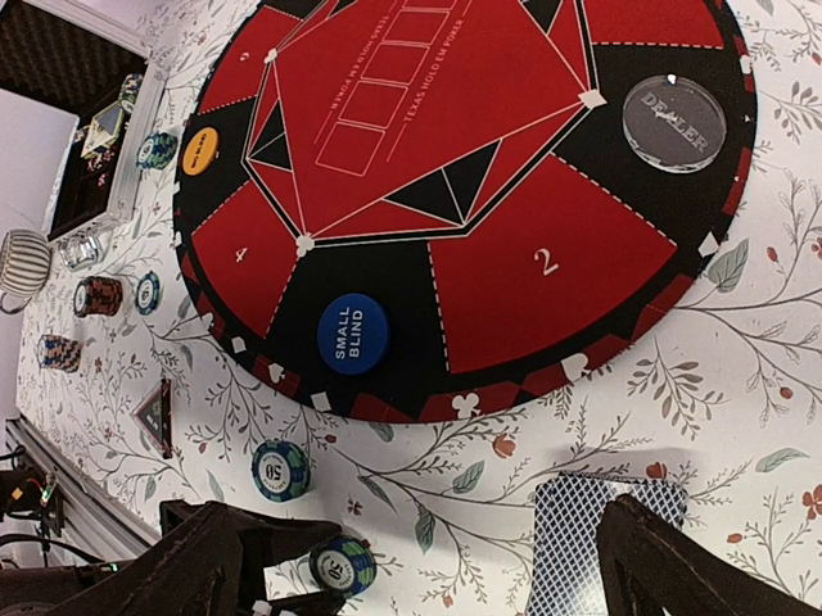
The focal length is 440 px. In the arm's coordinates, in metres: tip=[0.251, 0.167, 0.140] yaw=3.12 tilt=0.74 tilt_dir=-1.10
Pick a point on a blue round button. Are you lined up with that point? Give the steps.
Blue round button: at (352, 333)
Going straight down, the gripper lands at: (522, 452)
Offset right in the picture ≈ -0.096 m
Offset up in the picture ≈ 0.069 m
Picture right, in the arm's axes = (cos(yaw), sin(yaw)) = (cos(3.12), sin(3.12)) = (-1.000, 0.022)
Picture up, in the arm's axes = (-sin(yaw), cos(yaw)) = (-0.022, -1.000)
Move = offset right * picture right + offset up * picture up = -0.096 * (-1.000, 0.022) + 0.069 * (-0.022, -1.000) = (0.094, -0.071) m
Target = tip + move = (0.251, 0.167) + (0.094, -0.071) = (0.345, 0.096) m
Length of the move = sqrt(0.094^2 + (-0.071)^2) = 0.118 m
Lined up (within 0.02 m)? 0.118 >= 0.02, so no
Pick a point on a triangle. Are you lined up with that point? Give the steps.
Triangle: at (466, 173)
Going straight down, the gripper lands at: (522, 452)
Offset right in the picture ≈ -0.021 m
Offset up in the picture ≈ 0.158 m
Picture right, in the arm's axes = (cos(yaw), sin(yaw)) = (cos(3.12), sin(3.12)) = (-1.000, 0.022)
Picture up, in the arm's axes = (-sin(yaw), cos(yaw)) = (-0.022, -1.000)
Move = offset right * picture right + offset up * picture up = -0.021 * (-1.000, 0.022) + 0.158 * (-0.022, -1.000) = (0.018, -0.158) m
Target = tip + move = (0.251, 0.167) + (0.018, -0.158) = (0.269, 0.009) m
Length of the move = sqrt(0.018^2 + (-0.158)^2) = 0.159 m
Lined up (within 0.02 m)? 0.159 >= 0.02, so no
